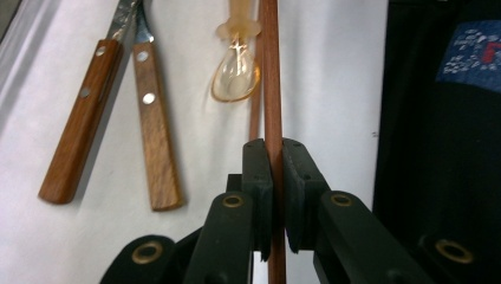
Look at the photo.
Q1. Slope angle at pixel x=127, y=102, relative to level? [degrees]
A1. 0

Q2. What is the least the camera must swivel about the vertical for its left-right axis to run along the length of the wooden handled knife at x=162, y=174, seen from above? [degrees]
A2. 76

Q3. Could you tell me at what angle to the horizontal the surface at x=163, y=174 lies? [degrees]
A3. 5

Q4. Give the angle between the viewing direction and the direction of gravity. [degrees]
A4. 15

